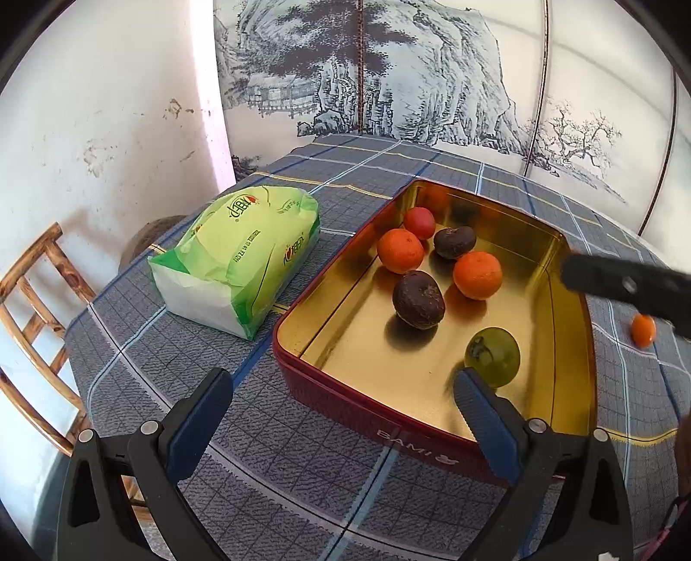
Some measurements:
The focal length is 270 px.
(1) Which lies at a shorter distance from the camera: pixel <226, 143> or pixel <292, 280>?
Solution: pixel <292, 280>
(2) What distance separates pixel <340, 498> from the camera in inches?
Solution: ~4.2 inches
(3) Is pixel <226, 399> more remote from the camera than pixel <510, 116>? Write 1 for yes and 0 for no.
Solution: 0
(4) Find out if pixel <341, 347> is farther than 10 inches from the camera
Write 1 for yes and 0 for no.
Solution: 0
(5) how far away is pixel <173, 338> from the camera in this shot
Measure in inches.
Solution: ~6.9 inches
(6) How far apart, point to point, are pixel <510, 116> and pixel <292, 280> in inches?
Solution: ~28.5 inches
